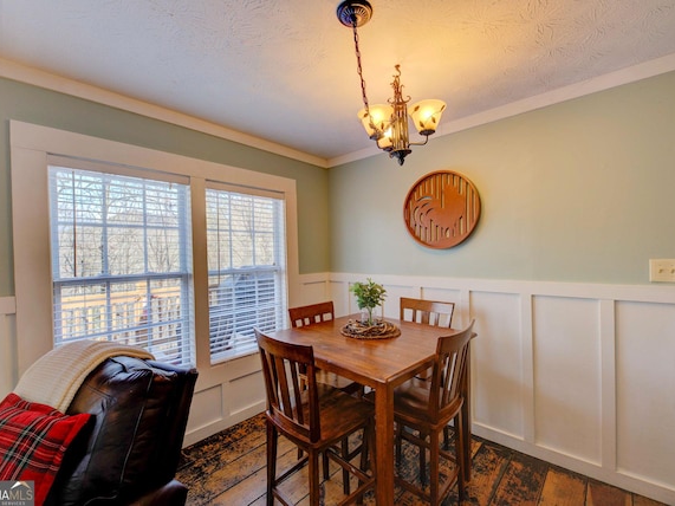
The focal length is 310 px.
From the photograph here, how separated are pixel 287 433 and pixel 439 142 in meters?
2.32

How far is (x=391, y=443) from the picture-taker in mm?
1329

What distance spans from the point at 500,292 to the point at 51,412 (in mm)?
2488

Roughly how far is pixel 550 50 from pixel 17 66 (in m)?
2.82

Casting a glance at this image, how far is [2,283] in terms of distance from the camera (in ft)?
5.28

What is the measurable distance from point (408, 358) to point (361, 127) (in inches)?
72.6

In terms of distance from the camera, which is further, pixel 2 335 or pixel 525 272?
pixel 525 272

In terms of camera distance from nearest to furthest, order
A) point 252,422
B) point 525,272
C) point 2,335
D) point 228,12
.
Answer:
point 228,12
point 2,335
point 525,272
point 252,422

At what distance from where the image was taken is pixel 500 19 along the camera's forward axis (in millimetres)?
1368

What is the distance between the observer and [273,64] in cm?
166

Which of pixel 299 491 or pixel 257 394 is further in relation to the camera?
pixel 257 394

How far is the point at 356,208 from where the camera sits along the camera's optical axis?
3.11 metres

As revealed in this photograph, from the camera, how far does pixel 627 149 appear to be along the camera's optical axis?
178 centimetres

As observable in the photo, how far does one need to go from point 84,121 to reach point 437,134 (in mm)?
2446

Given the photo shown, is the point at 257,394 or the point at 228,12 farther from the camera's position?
the point at 257,394

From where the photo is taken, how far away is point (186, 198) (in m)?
2.29

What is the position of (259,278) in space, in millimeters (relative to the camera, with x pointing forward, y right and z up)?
(2796, -713, -233)

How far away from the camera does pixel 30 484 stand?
91cm

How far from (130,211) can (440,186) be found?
7.44 feet

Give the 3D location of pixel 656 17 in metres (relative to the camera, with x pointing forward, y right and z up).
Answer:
(1.37, 1.43, 1.06)

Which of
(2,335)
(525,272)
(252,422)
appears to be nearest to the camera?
(2,335)

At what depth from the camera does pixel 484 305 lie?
2.30 meters

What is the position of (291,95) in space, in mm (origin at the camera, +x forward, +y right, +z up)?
(1988, -299, 1027)
